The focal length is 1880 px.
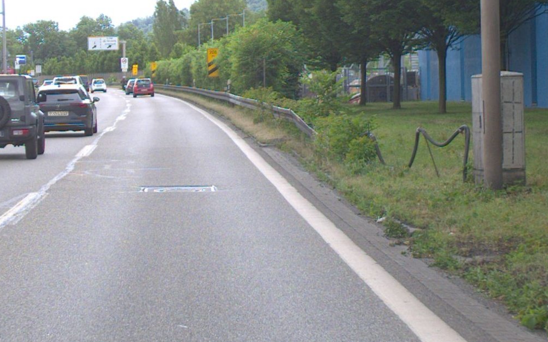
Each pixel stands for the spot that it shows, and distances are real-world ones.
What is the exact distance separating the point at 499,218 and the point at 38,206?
6.59 meters

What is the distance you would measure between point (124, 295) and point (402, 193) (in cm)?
1082

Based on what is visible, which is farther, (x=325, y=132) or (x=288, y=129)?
(x=288, y=129)

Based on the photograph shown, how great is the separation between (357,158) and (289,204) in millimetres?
6228

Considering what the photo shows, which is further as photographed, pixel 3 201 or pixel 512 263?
pixel 3 201

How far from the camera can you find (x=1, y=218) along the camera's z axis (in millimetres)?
21281

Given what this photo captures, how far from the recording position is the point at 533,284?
13.6 m

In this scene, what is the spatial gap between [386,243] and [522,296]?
15.8 feet

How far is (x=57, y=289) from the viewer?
1401 cm

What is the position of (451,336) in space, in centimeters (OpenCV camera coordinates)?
(108, 101, 1160)

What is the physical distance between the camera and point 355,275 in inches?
600

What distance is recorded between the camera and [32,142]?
119ft

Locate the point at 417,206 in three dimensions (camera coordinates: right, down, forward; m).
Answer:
(1.66, 0.41, 21.96)

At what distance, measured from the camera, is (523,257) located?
16.0 metres

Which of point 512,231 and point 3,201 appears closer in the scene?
point 512,231

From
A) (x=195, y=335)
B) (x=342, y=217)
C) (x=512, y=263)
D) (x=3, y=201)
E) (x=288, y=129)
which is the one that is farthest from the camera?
(x=288, y=129)

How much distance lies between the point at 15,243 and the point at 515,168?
7095 millimetres

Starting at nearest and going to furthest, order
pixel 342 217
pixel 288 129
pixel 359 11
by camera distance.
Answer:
pixel 342 217, pixel 288 129, pixel 359 11

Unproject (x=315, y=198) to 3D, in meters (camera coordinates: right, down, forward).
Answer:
(0.54, 0.36, 24.85)

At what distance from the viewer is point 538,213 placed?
65.7 feet

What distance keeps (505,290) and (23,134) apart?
22.7 metres

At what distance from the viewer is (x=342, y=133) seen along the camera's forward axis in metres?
33.0

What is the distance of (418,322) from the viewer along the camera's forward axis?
12.3m
